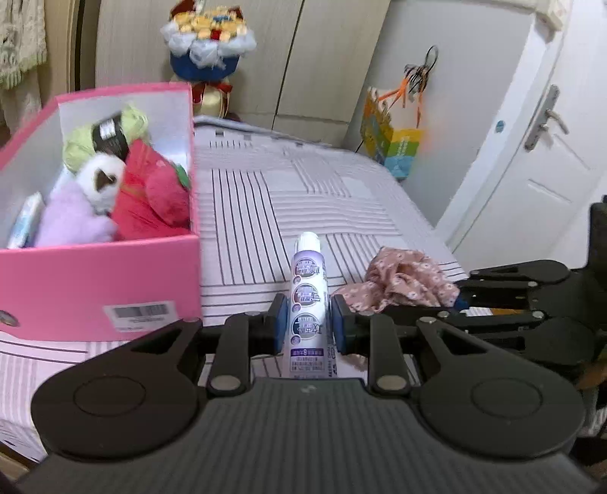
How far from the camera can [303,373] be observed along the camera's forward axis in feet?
0.370

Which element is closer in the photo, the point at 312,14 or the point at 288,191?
the point at 288,191

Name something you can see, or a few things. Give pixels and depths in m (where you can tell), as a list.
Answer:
- yarn ball (106,133): 0.252 m
- tube (306,288): 0.150 m
- white-and-lilac plush (91,195)
- red plush (151,189): 0.217 m
- pale packet (27,220)

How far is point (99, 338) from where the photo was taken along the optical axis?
163 millimetres

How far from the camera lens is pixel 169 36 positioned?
51.2 centimetres

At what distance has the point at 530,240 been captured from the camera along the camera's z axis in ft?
3.069

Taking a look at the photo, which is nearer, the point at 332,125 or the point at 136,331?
the point at 136,331

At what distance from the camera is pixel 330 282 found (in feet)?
0.954

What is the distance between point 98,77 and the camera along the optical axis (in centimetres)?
65.4

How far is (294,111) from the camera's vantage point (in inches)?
41.43

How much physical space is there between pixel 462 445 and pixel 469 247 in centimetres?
97.7

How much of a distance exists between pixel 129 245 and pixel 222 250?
0.533ft

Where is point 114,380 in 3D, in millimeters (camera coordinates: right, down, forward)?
(-46, 35, 50)

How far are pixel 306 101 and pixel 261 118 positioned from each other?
189 millimetres

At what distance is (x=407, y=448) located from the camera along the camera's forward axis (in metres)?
0.038

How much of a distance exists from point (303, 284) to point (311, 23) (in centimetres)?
101.6

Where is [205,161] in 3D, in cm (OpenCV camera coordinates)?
(-14.8, -10.6, 38.9)

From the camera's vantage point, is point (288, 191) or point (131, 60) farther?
point (131, 60)
